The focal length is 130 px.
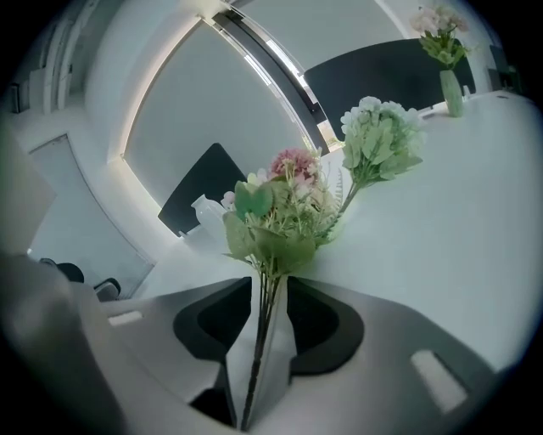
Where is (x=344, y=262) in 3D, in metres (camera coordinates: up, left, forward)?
(-0.047, -0.073, 0.111)

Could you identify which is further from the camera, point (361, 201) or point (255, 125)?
point (255, 125)

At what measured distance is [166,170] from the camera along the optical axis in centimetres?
72.1

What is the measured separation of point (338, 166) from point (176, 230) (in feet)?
3.419

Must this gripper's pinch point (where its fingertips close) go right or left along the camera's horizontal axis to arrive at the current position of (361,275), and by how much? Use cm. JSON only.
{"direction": "right", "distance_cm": 8.7}

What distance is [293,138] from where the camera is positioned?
0.515m

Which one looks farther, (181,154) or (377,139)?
(181,154)

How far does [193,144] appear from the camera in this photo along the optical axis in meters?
0.598

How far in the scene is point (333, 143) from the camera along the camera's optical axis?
1.891 ft

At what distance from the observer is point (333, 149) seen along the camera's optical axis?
1.940 feet

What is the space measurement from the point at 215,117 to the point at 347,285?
74.7 centimetres

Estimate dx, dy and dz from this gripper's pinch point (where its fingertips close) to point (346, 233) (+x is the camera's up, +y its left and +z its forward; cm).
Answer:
(3.1, -9.6, 2.8)

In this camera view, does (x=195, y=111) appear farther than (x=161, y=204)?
No

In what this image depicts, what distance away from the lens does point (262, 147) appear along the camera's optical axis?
1.830 feet

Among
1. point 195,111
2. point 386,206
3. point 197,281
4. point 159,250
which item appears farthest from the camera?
point 159,250

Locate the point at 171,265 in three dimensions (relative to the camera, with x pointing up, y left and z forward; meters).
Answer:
(-0.229, 0.440, 0.471)

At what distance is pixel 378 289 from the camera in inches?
2.89

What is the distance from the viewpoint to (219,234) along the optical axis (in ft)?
0.846

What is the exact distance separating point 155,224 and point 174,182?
490 mm

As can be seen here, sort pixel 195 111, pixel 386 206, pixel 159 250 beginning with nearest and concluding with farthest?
pixel 386 206
pixel 195 111
pixel 159 250

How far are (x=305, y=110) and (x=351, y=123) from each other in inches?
18.16

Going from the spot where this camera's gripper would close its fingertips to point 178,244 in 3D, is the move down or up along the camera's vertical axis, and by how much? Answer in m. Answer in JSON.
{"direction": "down", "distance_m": 0.149}

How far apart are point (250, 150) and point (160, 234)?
1.068m

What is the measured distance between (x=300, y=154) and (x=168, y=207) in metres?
0.866

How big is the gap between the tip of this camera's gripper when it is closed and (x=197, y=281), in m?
0.227

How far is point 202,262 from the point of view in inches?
12.15

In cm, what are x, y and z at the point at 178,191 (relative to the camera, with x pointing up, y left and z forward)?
(12.1, 47.8, 58.4)
